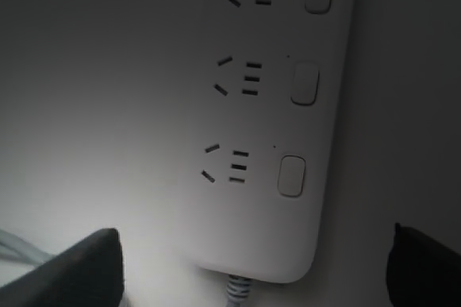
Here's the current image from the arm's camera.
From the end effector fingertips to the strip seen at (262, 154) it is 7.0 cm.
